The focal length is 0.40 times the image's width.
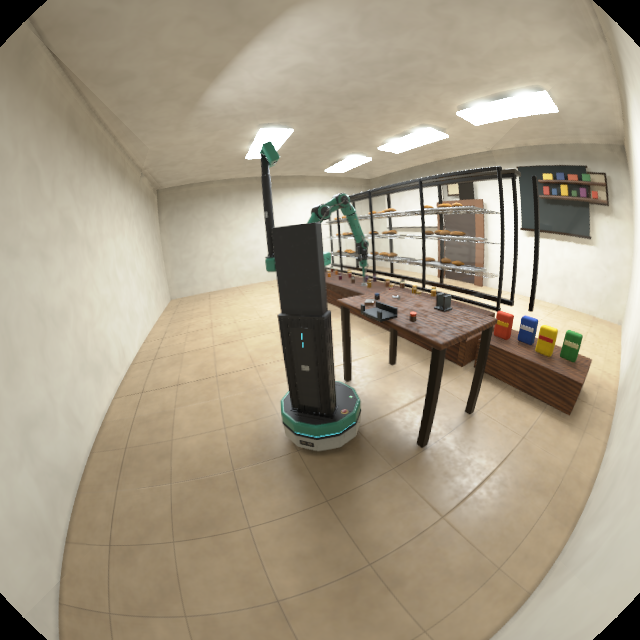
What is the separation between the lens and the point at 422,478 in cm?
119.9

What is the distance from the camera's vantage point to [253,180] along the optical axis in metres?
7.026

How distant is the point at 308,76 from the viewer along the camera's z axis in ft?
6.959

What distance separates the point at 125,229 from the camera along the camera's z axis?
3.250m

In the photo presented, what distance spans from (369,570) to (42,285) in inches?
109.43

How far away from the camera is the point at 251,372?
101.97 inches

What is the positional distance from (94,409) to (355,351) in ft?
9.425

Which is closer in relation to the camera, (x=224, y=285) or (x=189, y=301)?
(x=189, y=301)

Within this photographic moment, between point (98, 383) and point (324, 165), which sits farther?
point (324, 165)

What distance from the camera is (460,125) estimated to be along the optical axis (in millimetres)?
3246

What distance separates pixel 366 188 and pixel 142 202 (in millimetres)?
7661

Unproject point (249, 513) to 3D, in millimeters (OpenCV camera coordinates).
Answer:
(-385, 1056, 1064)

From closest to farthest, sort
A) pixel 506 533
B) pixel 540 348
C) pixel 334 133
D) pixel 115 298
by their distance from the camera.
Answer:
pixel 506 533 < pixel 540 348 < pixel 115 298 < pixel 334 133

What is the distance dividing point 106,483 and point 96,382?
3.810 feet

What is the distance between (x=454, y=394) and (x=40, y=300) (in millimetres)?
3468

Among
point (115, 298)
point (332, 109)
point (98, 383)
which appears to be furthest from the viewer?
point (332, 109)

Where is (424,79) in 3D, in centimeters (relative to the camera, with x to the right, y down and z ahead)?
(136.1, -313.2, 202.7)

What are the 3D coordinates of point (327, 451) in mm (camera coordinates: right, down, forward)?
(49, 865, 1514)

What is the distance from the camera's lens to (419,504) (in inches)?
40.73

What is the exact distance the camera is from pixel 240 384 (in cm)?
237.1

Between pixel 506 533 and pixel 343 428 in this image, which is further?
pixel 343 428

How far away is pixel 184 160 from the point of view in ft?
14.106

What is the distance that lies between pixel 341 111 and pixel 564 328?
507.5 cm
